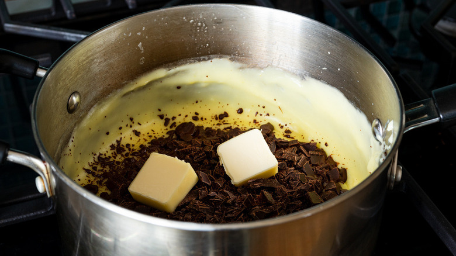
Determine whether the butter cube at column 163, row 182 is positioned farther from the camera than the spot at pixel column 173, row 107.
No.
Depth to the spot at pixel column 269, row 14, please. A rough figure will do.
41 cm.
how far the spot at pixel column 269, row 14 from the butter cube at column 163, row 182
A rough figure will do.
12 cm.
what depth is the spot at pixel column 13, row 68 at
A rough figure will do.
36 cm.
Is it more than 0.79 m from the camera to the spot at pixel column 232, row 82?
No.
